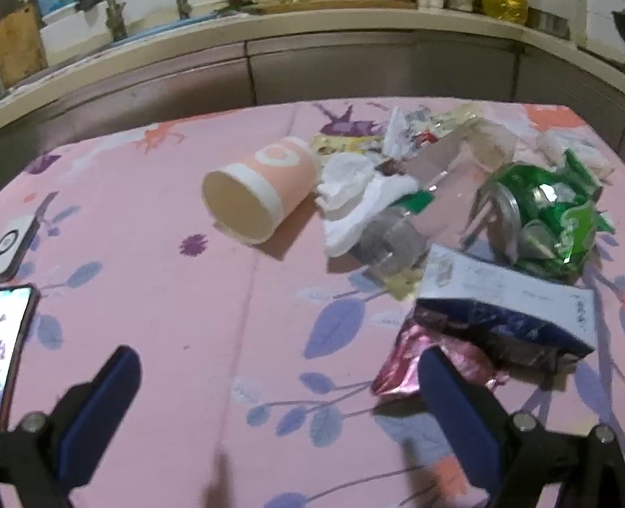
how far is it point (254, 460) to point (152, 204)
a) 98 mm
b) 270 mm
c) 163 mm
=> b)
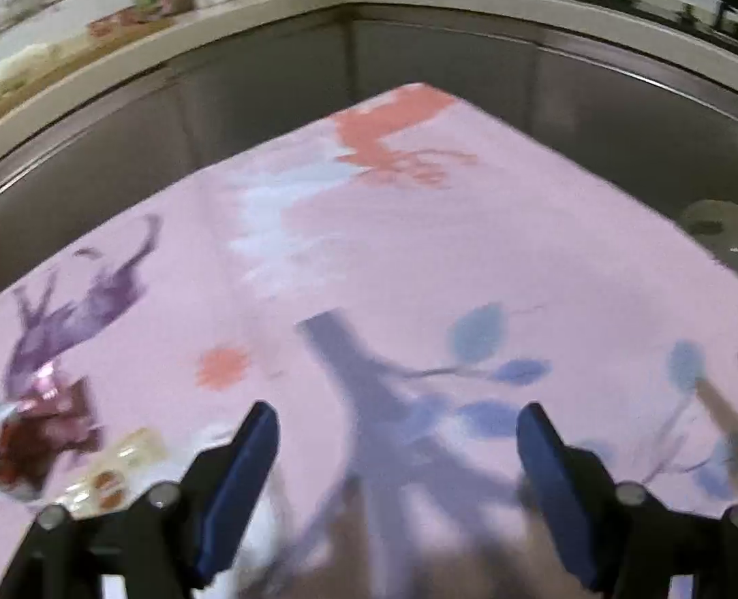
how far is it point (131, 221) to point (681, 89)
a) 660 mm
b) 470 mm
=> a)
